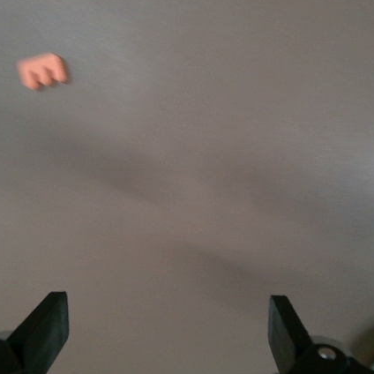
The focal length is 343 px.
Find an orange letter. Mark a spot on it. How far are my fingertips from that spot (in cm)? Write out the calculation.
Where the fingertips would meet: pixel (169, 311), depth ≈ 16.4 cm
Orange letter: pixel (43, 72), depth ≈ 26.3 cm
Ahead = object depth - fingertip depth = 26.3 - 16.4 = 9.9 cm
Right of the fingertips ≈ -10.4 cm
Down from the fingertips ≈ -14.8 cm
Straight-line distance = √(ahead² + right² + down²) = √(9.9² + (-10.4)² + (-14.8)²) = 20.6 cm
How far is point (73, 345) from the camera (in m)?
0.313
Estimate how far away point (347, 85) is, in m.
0.264
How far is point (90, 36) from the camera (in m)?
0.262
